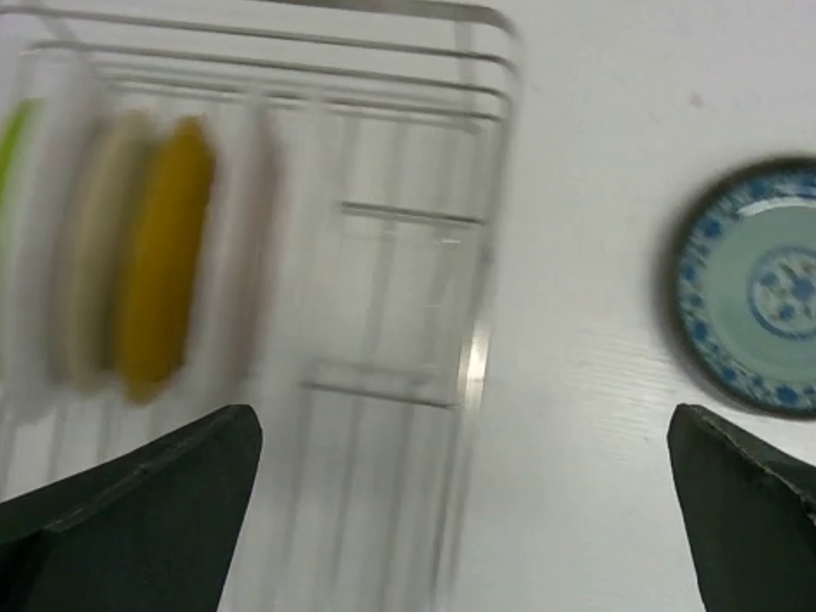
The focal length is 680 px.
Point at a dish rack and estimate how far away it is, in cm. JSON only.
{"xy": [389, 91], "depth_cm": 42.9}
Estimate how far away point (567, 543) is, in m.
0.396
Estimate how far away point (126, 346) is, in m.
0.292
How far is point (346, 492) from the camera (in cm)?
40.6
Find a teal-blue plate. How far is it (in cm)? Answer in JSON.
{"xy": [804, 274], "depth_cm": 39.0}
